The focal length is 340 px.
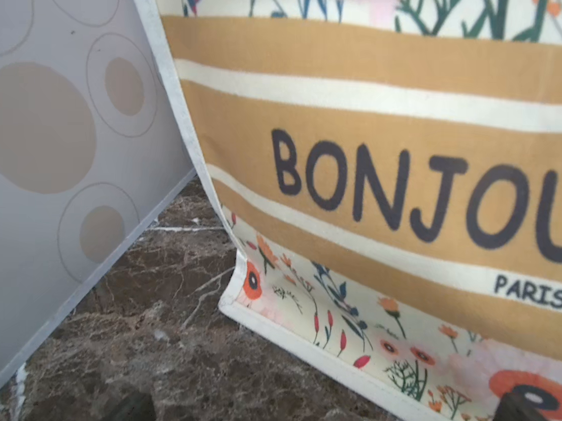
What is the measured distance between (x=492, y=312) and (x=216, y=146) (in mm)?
141

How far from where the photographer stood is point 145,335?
0.256 m

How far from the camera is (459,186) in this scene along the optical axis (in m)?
0.108

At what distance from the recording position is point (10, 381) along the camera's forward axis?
0.246m

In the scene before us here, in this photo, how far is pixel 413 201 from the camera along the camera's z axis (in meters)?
0.114

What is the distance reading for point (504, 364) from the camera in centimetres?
11.9

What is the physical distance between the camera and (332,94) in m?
0.120

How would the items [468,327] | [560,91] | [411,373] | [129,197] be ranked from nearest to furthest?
1. [560,91]
2. [468,327]
3. [411,373]
4. [129,197]

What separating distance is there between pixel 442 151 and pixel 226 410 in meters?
0.178

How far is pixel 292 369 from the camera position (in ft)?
0.697

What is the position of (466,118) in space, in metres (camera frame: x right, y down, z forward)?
(0.061, -0.028, 0.106)

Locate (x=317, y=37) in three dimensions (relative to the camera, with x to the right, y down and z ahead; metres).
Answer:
(0.013, -0.056, 0.119)

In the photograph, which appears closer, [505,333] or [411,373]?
[505,333]

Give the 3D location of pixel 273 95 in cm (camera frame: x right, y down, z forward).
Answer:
(-0.2, -4.1, 13.2)

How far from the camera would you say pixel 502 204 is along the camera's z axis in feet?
0.338

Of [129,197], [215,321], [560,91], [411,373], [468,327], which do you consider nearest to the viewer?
[560,91]

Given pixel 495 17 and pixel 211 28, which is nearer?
pixel 495 17

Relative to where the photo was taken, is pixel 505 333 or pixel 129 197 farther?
pixel 129 197

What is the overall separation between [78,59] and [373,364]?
37.5cm

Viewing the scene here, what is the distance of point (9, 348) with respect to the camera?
0.312 meters

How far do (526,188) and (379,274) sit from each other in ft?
0.196

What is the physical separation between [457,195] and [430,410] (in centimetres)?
12.6

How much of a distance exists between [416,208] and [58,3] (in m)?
0.380
